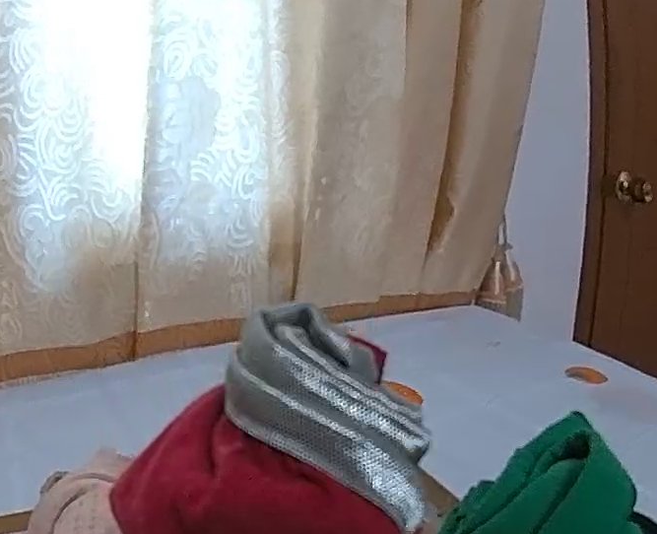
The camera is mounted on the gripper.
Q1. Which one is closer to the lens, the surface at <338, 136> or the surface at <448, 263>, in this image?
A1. The surface at <338, 136>

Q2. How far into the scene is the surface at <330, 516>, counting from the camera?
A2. Roughly 8.3 cm

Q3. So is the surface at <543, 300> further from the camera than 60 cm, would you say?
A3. Yes

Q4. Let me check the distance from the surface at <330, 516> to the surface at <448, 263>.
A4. Roughly 69.4 cm

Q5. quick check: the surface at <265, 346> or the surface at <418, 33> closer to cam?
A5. The surface at <265, 346>

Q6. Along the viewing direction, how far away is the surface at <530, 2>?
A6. Roughly 70.0 cm

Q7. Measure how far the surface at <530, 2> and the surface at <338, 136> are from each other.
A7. Roughly 34.3 cm

